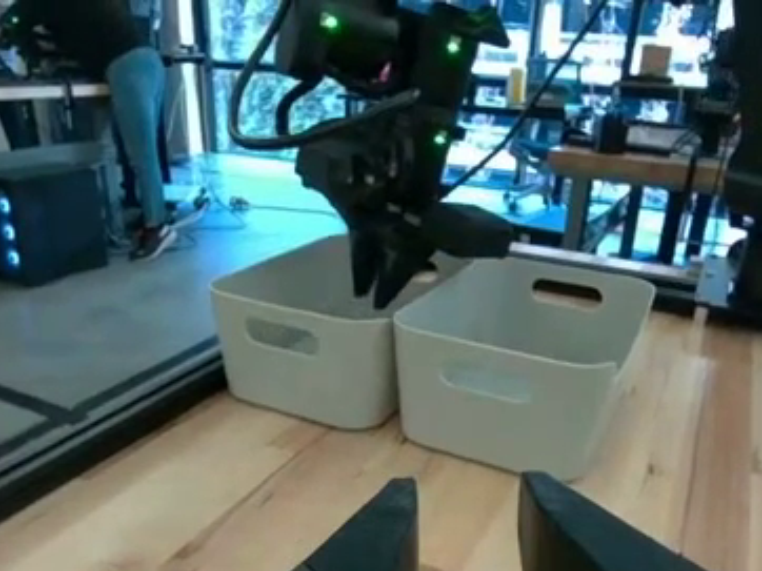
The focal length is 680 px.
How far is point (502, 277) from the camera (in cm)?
56.3
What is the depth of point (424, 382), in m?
0.417
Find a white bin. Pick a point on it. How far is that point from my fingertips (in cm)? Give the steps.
Where the fingertips would meet: at (466, 505), depth: about 11.0 cm
White bin: at (304, 336), depth: about 45.0 cm
Ahead = object depth - fingertip depth = 45.0 - 11.0 = 34.0 cm
Right of the fingertips: about -7.5 cm
Down from the fingertips: about -5.2 cm
Distance = sqrt(ahead^2 + right^2 + down^2) = sqrt(34.0^2 + (-7.5)^2 + (-5.2)^2) = 35.2 cm
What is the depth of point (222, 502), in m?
0.380
